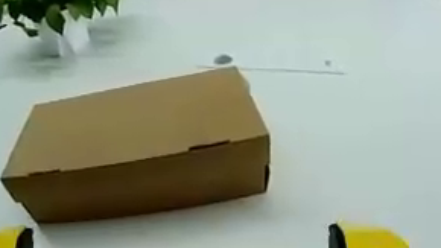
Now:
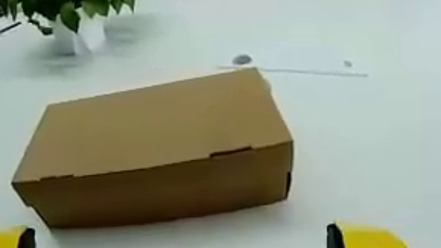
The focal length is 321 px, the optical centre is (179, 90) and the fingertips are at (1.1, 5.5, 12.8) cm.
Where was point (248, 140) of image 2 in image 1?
[226, 135]
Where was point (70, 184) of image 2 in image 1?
[57, 180]
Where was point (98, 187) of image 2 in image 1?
[83, 182]
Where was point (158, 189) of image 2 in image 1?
[140, 183]
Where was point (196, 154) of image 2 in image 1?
[176, 148]
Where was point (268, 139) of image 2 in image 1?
[245, 133]
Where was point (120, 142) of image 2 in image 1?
[104, 138]
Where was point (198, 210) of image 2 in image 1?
[177, 203]
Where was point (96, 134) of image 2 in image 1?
[81, 131]
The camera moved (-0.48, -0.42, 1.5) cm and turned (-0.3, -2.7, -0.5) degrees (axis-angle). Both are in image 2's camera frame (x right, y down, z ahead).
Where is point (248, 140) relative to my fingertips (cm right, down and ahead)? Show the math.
Same point in image 1: (226, 135)
Lens distortion: small
With the camera's turn undone = (226, 135) rotated by (0.3, 2.7, 0.5) degrees = (241, 134)
Shift in x = 241 - 248 = -7 px, too small to triangulate
Depth ≈ 29.6 cm
Right of the camera ≈ 6.6 cm
Down from the camera ≈ 4.7 cm
From the fingertips = (right, down, depth) - fingertips = (6.6, 4.7, 29.6) - (1.1, 5.5, 12.8) = (5.5, -0.8, 16.8) cm
If I closed now, would that point be between the fingertips? no
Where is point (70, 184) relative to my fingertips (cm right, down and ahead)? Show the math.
Same point in image 1: (57, 180)
Lens distortion: too large to triangulate
Depth ≈ 30.5 cm
Right of the camera ≈ -11.1 cm
Down from the camera ≈ 9.6 cm
From the fingertips = (right, down, depth) - fingertips = (-11.1, 9.6, 30.5) - (1.1, 5.5, 12.8) = (-12.2, 4.1, 17.7) cm
If I closed now, would that point be between the fingertips? no
